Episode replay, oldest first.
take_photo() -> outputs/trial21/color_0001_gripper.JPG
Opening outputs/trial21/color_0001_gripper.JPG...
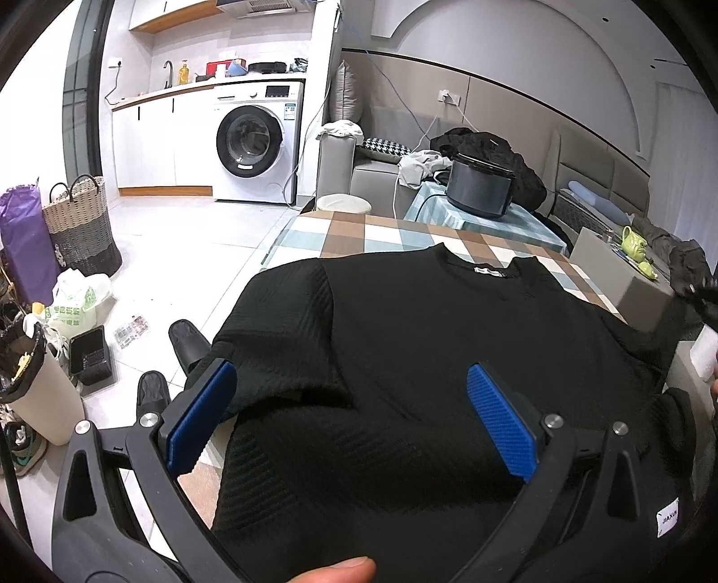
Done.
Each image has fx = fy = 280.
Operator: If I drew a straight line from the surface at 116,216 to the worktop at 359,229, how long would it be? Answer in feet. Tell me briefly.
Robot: Roughly 9.3 feet.
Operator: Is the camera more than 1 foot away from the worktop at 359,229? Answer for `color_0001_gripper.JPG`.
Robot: Yes
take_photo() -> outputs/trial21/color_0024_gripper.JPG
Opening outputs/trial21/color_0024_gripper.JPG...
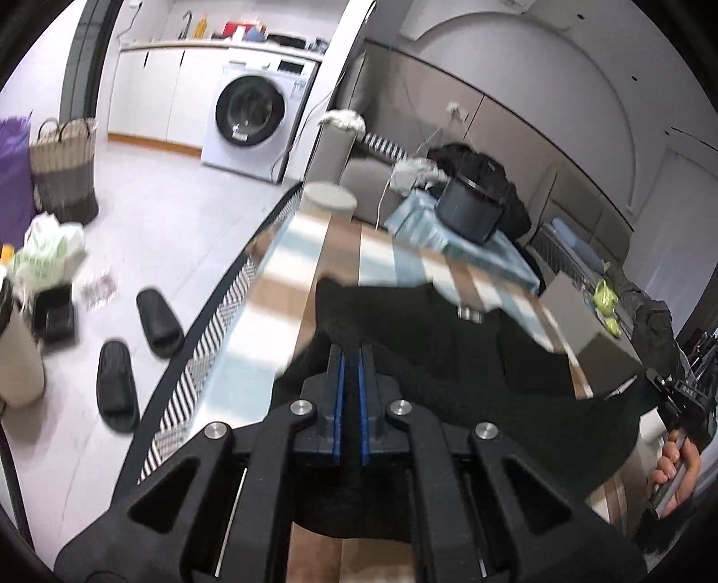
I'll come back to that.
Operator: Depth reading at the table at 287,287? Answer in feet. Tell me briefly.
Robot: Looks like 1.3 feet.
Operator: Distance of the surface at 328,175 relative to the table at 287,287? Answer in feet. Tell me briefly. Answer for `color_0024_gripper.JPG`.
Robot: Roughly 5.2 feet.
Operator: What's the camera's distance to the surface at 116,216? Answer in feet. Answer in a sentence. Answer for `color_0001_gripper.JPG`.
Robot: Its depth is about 6.7 feet.
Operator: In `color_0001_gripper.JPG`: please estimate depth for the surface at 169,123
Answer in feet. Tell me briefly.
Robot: 6.7 feet.
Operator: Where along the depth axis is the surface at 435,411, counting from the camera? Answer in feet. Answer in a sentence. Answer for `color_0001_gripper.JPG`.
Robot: It's roughly 0.8 feet from the lens.
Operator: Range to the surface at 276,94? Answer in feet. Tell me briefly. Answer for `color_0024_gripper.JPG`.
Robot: 6.0 feet from the camera.
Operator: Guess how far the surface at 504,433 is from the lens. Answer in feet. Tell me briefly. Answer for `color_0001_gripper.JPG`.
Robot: Roughly 0.3 feet.
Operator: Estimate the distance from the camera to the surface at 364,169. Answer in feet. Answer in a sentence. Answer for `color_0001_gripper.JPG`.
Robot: That's 5.9 feet.
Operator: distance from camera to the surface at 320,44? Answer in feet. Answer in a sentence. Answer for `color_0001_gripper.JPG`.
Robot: It's roughly 5.2 feet from the lens.
